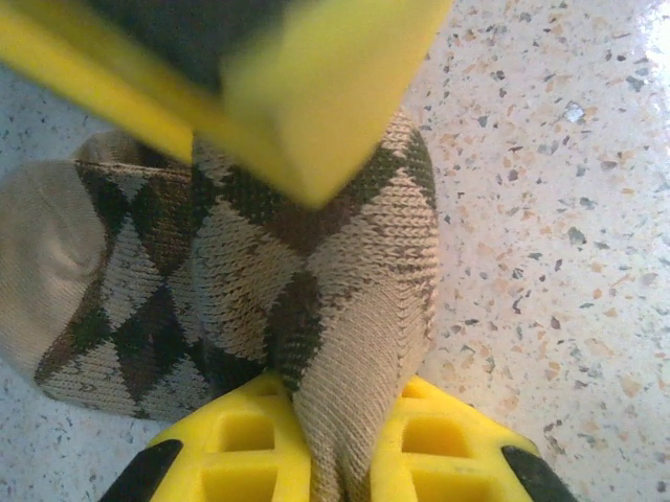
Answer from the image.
Q1. quick q: the point at column 264, row 310 under 50mm from the cam? (yes/no)
A1. No

Q2. Now determine: the point at column 402, row 288 or the point at column 521, row 124, which is farther from the camera?
A2. point at column 521, row 124

Q3. If I drew a straight line from the point at column 264, row 310 to the point at column 261, row 370, how long would it be in millimeters?
A3. 15

Q4. What's the camera's distance to the point at column 304, row 289 in millimeters?
A4. 76

Q5. Depth reading at the point at column 635, row 292 in millimeters?
A5. 89

Q6. What's the range from the camera to the point at column 261, row 370 in millimeters?
A6. 87

Q7. Length of the straight line joining the point at column 402, row 288 and the point at column 646, row 304 in millimeters?
A7. 57

